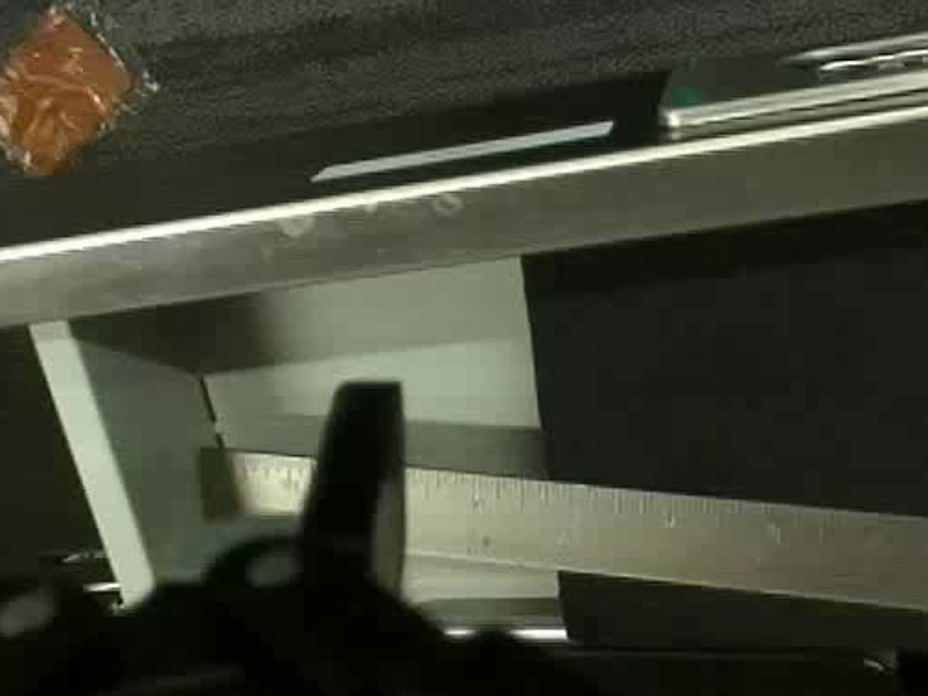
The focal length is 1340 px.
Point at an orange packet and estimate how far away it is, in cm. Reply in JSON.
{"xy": [59, 92], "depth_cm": 114.1}
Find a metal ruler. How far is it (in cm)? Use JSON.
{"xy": [748, 540], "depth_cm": 33.5}
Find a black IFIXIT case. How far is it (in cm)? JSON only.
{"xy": [820, 328], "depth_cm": 31.6}
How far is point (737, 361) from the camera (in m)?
0.32
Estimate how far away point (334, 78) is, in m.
1.09
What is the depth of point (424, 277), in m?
0.36
